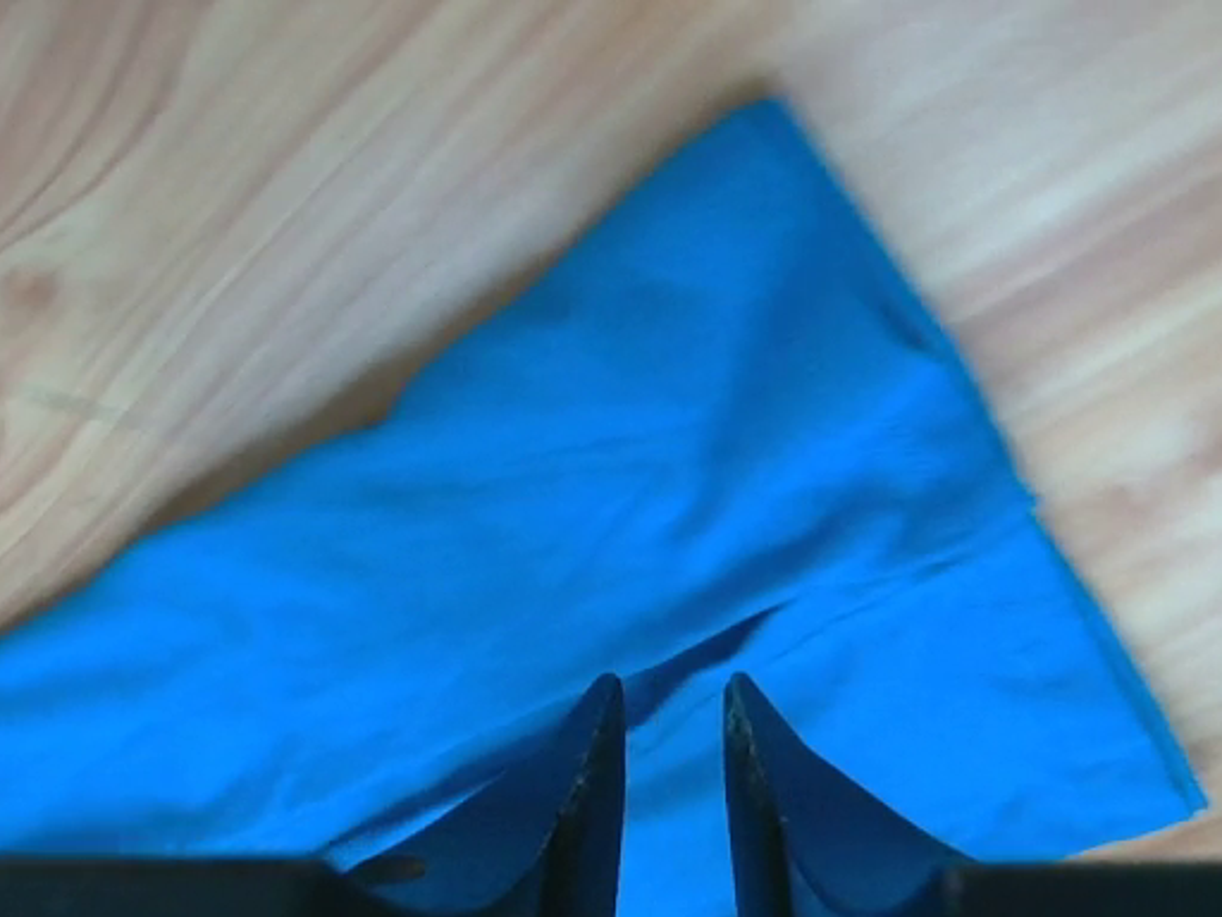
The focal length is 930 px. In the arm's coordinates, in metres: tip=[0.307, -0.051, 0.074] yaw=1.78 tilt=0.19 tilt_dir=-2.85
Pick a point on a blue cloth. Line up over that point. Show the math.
Blue cloth: pixel (717, 454)
Going straight down, the gripper lands at: (681, 507)
Gap right in the picture ≈ 0.007 m
Gap up in the picture ≈ 0.014 m
Picture right, in the arm's axes = (cos(yaw), sin(yaw)) = (cos(1.78), sin(1.78)) = (-0.208, 0.978)
Picture up, in the arm's axes = (-sin(yaw), cos(yaw)) = (-0.978, -0.208)
Move = gap right · picture right + gap up · picture up = 0.007 · (-0.208, 0.978) + 0.014 · (-0.978, -0.208) = (-0.015, 0.004) m
Goal = tip + move = (0.307, -0.051) + (-0.015, 0.004) = (0.292, -0.047) m
Distance to move = √((-0.015)² + 0.004²) = 0.016 m
Already lined up (within 0.02 m)? 0.016 < 0.02, so yes
